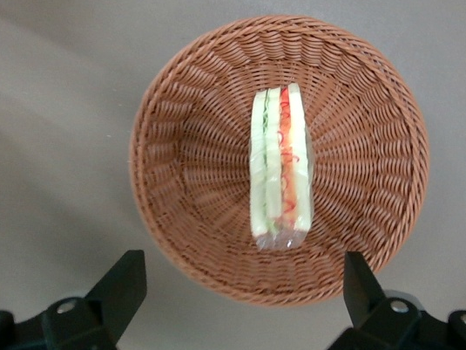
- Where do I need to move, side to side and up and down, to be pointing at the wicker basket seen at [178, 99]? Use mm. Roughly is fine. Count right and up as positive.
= -81, 70
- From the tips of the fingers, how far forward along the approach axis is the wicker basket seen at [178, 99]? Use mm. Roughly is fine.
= 193
